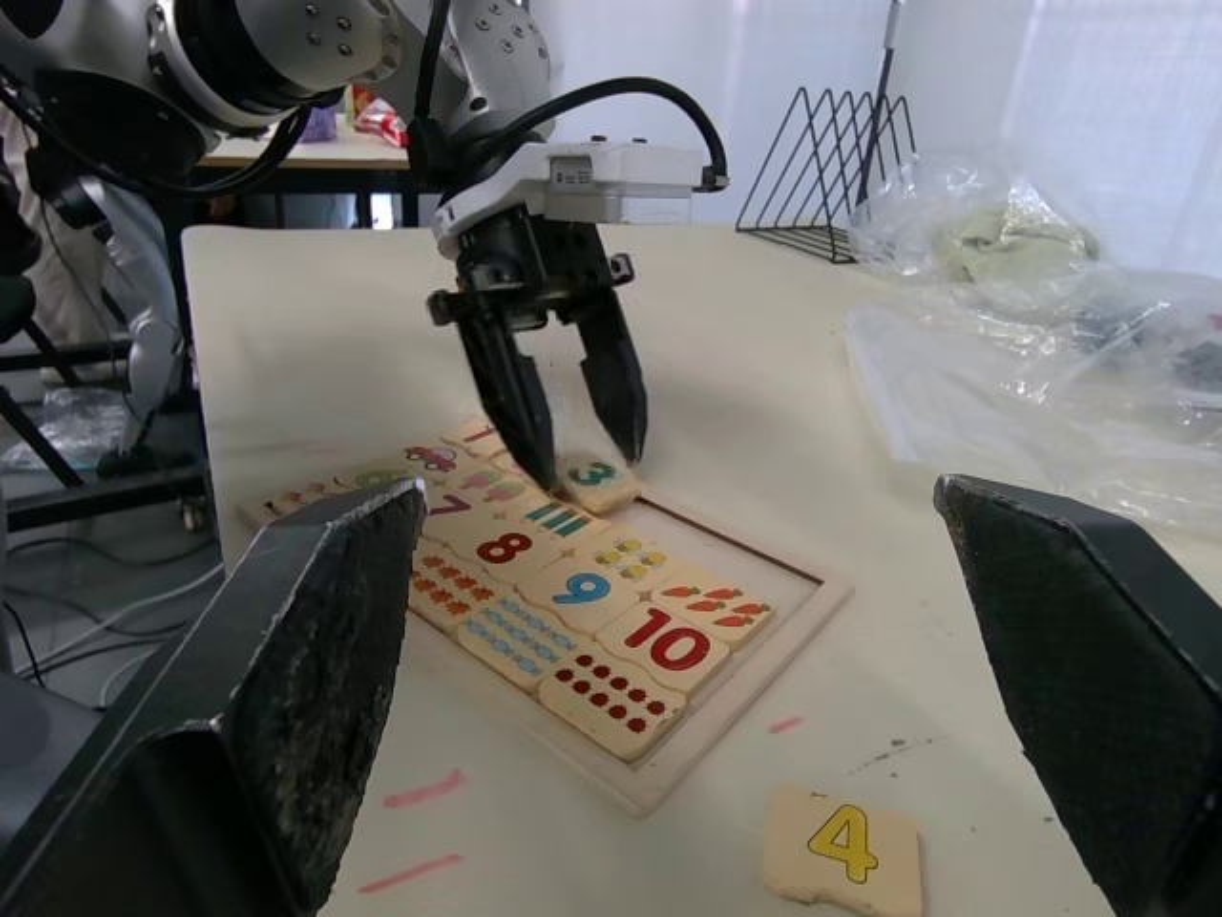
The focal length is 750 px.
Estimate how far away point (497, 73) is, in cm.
28.8
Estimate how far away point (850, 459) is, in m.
0.37
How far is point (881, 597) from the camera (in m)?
0.27
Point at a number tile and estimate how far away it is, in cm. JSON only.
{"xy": [680, 658], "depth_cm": 23.0}
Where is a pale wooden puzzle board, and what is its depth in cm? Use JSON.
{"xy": [808, 593], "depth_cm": 27.1}
